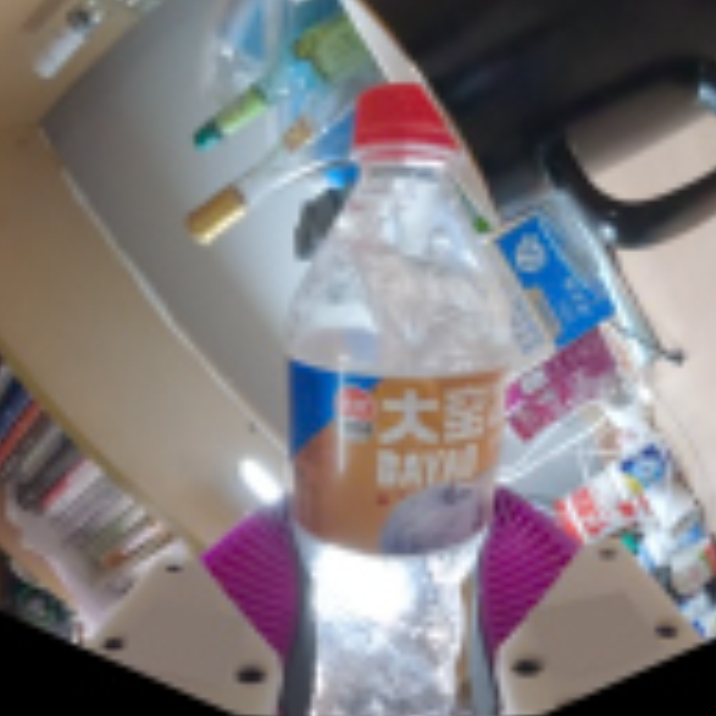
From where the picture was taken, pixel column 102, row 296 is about 50.2 cm away.
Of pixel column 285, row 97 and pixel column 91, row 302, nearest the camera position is pixel column 285, row 97.
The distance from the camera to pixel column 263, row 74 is 36.0 cm.
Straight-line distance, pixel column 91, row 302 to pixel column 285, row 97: 31.0 cm.
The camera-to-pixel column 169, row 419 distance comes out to 50.6 cm.
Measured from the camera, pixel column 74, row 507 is 50.0 cm away.
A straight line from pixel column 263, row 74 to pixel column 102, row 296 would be 31.0 cm long.
